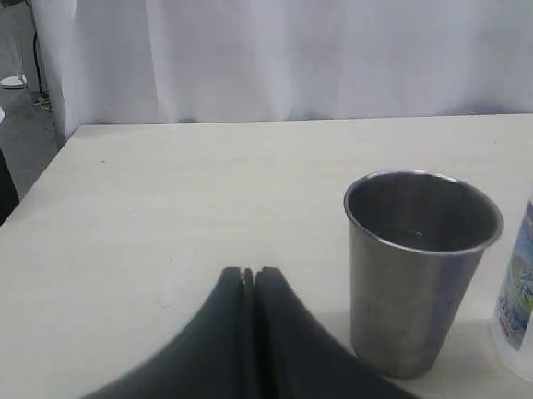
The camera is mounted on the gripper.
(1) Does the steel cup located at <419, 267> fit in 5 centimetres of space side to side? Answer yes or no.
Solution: No
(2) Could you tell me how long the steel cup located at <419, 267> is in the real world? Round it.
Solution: 13 centimetres
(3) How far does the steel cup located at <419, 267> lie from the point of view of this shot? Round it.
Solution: 24 centimetres
